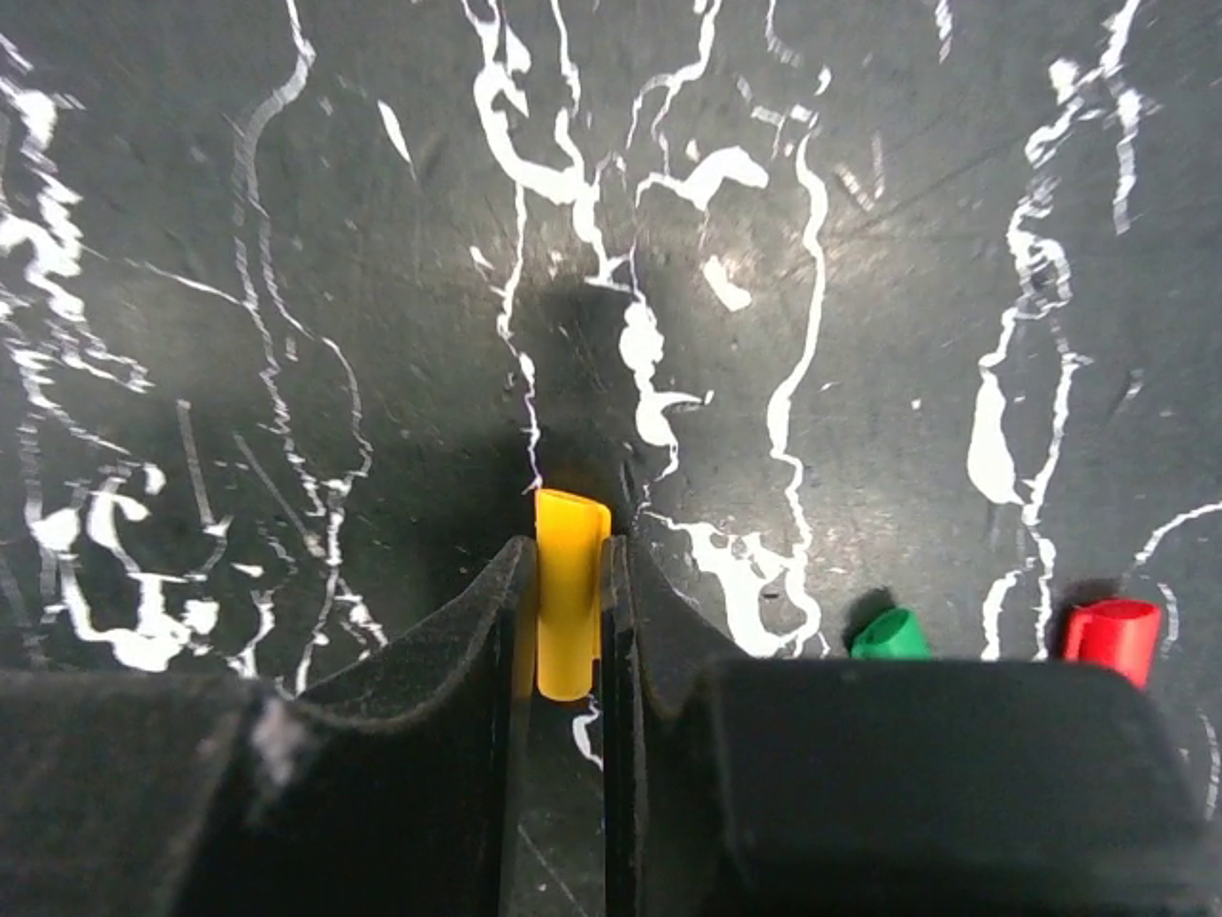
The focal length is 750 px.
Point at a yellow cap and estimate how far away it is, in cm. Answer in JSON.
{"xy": [569, 524], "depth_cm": 14.2}
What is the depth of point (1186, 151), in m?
0.142
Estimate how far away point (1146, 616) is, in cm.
14.9
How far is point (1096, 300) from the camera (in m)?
0.147
